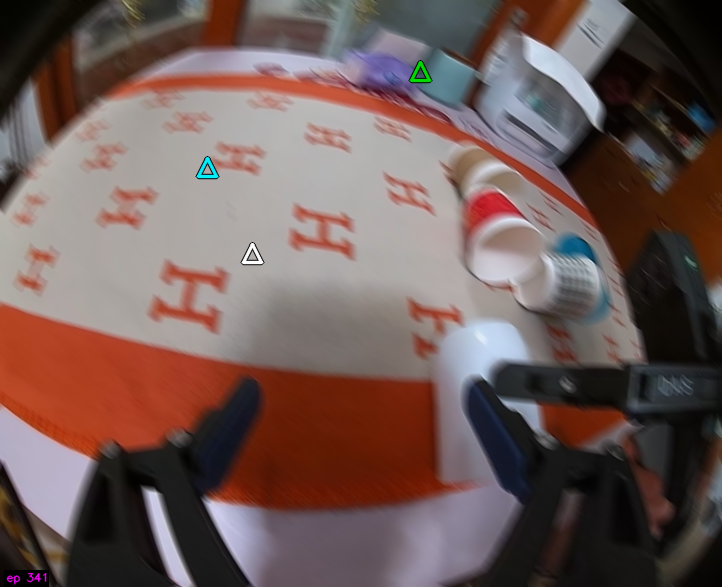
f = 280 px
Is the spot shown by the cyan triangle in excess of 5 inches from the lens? Yes.
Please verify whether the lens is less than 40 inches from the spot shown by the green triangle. Yes.
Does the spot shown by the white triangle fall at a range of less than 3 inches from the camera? No.
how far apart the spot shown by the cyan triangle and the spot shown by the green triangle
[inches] 25.9 inches.
